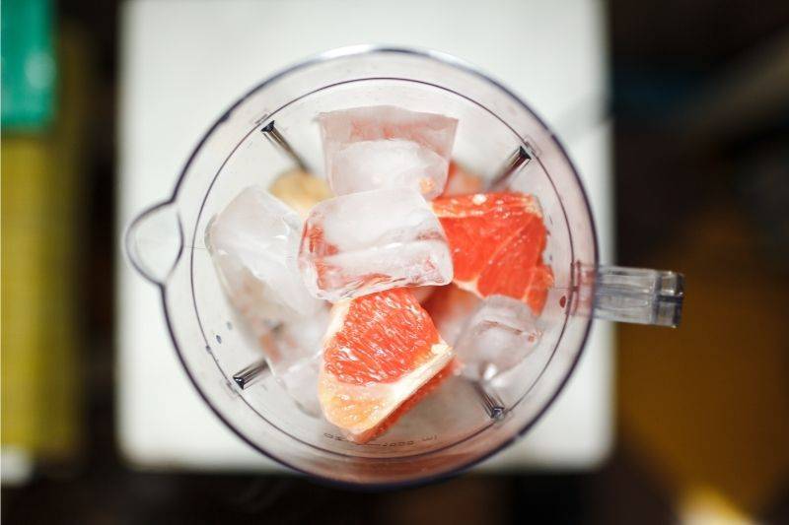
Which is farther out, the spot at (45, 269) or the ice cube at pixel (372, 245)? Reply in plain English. Of the spot at (45, 269) and the ice cube at pixel (372, 245), the camera is farther from the spot at (45, 269).
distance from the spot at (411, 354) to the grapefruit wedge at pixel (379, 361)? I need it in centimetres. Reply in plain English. The estimated distance from the grapefruit wedge at pixel (379, 361) to the spot at (411, 354) is 1.1 cm.
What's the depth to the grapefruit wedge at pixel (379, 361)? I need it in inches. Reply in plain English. The grapefruit wedge at pixel (379, 361) sits 13.2 in from the camera.
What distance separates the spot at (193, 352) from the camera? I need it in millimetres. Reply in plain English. From the viewpoint of this photo, the spot at (193, 352) is 356 mm away.
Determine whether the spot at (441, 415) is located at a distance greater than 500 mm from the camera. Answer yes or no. no
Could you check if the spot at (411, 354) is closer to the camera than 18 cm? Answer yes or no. no
